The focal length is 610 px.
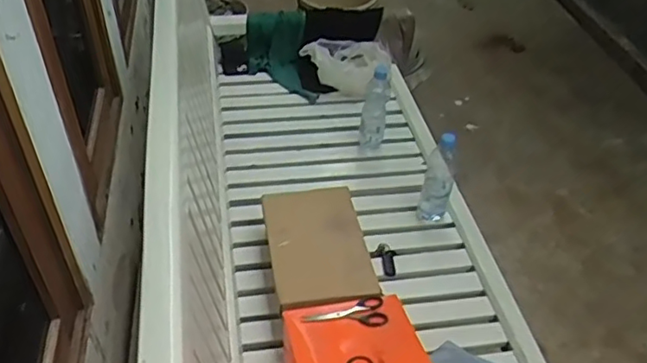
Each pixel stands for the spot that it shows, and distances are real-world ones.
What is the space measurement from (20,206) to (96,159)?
47.7cm

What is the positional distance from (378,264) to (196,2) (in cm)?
104.2

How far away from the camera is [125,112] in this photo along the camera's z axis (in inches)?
63.39

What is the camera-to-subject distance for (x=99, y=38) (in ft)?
4.640

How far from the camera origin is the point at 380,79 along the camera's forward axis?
5.235ft

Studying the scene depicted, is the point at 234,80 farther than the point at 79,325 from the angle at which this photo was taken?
Yes

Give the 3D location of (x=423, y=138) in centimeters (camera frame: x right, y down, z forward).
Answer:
(28.8, -12.3, 174.8)

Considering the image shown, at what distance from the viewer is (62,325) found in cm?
93.0

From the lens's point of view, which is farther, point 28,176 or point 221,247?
point 221,247

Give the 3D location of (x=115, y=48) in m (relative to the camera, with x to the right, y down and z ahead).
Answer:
(-0.540, -0.345, 1.576)

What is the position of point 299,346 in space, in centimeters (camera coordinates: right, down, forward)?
(-4.2, 28.8, 106.0)

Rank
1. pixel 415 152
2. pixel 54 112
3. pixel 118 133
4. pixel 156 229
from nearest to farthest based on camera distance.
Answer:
pixel 156 229 → pixel 54 112 → pixel 118 133 → pixel 415 152

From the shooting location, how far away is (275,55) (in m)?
2.043

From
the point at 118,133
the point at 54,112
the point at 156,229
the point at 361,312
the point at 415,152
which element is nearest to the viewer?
the point at 156,229

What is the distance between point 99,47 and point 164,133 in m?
0.623

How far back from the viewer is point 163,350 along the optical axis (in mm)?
632

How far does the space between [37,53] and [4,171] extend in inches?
8.92

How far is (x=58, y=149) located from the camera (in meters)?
0.969

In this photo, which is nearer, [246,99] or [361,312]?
[361,312]

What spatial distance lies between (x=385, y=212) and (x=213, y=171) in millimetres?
518

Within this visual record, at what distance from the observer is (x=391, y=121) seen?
1.917 m

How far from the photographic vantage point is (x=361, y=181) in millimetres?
1746

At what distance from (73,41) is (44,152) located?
1.179m
